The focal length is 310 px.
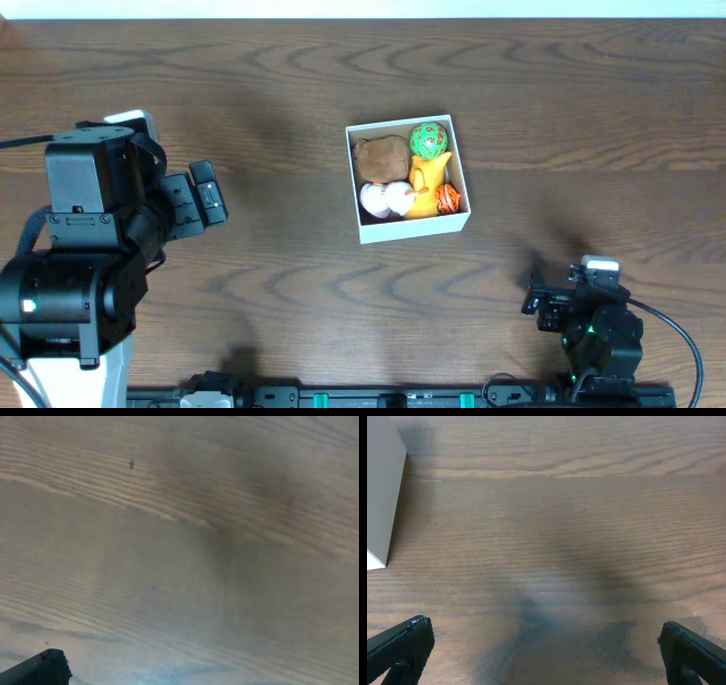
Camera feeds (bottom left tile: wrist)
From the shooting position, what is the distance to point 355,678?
0.39 metres

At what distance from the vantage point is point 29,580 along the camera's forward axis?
45.8 centimetres

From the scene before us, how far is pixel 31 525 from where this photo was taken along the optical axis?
0.48 metres

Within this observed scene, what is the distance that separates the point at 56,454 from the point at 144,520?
7.12 inches

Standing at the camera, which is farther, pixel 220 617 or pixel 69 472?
pixel 69 472

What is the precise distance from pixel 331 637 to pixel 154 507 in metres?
0.31

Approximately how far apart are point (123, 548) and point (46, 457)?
0.657ft

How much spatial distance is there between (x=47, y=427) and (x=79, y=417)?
0.172 feet

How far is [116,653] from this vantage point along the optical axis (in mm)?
422

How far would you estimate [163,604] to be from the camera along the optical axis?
435 mm

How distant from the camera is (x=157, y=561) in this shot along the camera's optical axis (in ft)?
1.49

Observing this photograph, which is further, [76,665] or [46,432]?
[46,432]

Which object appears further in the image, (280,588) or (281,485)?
(281,485)

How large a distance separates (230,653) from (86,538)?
26.0 centimetres

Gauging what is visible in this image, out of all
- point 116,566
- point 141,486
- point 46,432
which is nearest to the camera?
point 116,566

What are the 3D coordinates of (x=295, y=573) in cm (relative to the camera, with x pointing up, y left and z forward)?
(-3.2, -16.7, 43.3)

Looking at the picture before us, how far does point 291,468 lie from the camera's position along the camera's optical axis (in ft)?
1.57

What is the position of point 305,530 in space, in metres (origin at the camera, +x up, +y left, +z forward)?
(0.029, -0.188, 0.449)

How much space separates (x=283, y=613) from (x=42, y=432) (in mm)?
468

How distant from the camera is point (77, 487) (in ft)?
1.62

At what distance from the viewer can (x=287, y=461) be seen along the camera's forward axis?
0.48m

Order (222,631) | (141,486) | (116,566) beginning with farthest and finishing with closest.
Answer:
(141,486)
(116,566)
(222,631)

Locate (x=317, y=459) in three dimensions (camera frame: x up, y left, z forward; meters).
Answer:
(0.145, -0.221, 0.479)
